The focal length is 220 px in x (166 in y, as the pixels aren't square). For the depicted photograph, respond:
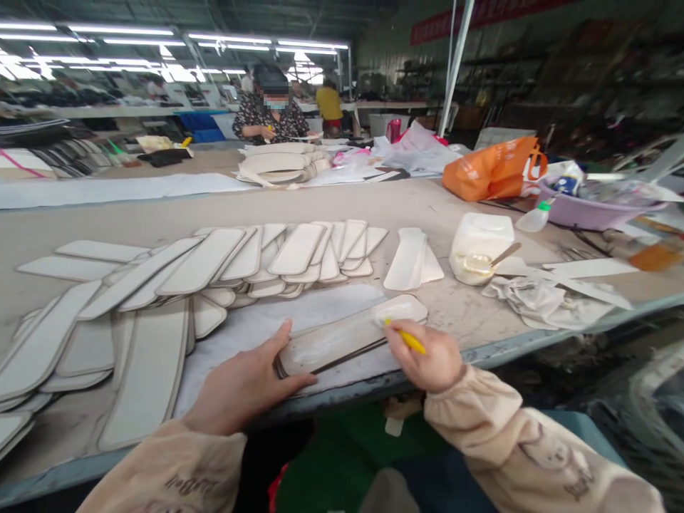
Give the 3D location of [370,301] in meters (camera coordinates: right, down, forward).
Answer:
(0.058, 0.117, 0.421)

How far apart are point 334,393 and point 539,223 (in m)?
0.727

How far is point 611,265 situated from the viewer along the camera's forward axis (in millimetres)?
436

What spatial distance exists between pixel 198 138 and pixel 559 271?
5.029 meters

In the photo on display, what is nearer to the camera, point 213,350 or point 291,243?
point 213,350

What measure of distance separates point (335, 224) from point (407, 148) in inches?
36.62

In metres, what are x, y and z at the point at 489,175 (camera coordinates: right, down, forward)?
(0.533, -0.388, 0.745)

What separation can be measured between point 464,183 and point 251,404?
90.4 centimetres

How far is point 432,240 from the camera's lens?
1.908 ft

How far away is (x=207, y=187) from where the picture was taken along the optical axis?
99.0 centimetres

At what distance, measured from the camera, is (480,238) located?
41.2 centimetres

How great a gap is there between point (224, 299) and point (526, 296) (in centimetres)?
54.9

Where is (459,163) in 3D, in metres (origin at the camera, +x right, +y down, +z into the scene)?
(0.453, -0.473, 0.809)

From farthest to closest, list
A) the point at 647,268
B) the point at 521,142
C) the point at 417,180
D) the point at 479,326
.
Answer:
the point at 417,180
the point at 521,142
the point at 647,268
the point at 479,326

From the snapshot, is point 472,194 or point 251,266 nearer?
point 251,266

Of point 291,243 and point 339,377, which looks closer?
point 339,377

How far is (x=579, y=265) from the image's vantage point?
1.435ft

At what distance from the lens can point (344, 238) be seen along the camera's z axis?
57.4cm

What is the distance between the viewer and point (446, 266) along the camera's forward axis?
48.7 centimetres

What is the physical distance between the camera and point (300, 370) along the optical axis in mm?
312

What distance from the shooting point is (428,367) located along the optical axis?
0.739 feet

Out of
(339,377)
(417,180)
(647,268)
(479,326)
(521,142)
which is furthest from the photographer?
(417,180)

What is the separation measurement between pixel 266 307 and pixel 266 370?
6.89 inches
